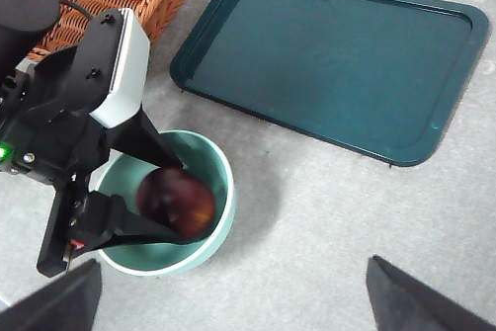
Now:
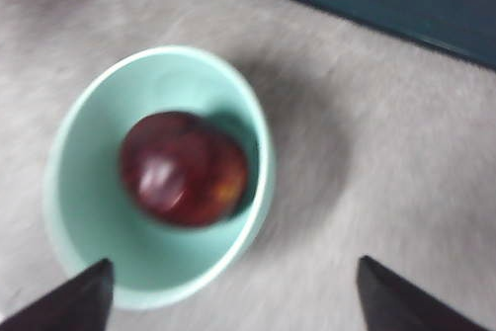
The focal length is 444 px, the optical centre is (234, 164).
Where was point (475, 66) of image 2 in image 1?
[345, 148]
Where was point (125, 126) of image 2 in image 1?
[136, 183]
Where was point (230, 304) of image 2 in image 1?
[205, 298]
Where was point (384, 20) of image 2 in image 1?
[296, 123]
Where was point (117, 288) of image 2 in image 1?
[138, 273]
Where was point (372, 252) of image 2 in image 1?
[294, 253]
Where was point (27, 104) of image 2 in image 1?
hidden
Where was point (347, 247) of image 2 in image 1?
[280, 252]
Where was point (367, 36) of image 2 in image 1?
[287, 132]
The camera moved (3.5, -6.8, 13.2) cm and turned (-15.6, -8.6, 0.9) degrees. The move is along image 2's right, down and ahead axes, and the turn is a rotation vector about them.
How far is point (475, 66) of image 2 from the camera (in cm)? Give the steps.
Same point in image 1: (345, 148)
Lens distortion: small
Corrected for the turn = (345, 148) rotated by (15.6, 8.6, -0.9) degrees = (426, 16)
Shift in y = 16 - 66 = -50 px
Pixels from centre = 16 - 164 = -148 px
Depth = (focal length * move down - pixels from centre * move ahead) / shift = (444 * (-6.8) - (-148) * 13.2) / (-50) = (-3019.2 - (-1953.6)) / (-50) = -1065.6 / (-50) = 21.3 cm
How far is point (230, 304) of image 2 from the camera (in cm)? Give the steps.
Same point in image 1: (205, 298)
Lens distortion: small
Corrected for the turn = (205, 298) rotated by (15.6, 8.6, -0.9) degrees = (273, 173)
Shift in y = 173 - 304 = -131 px
Pixels from centre = 173 - 164 = 9 px
Depth = (focal length * move down - pixels from centre * move ahead) / shift = (444 * (-6.8) - 9 * 13.2) / (-131) = (-3019.2 - 118.8) / (-131) = -3138 / (-131) = 24.0 cm
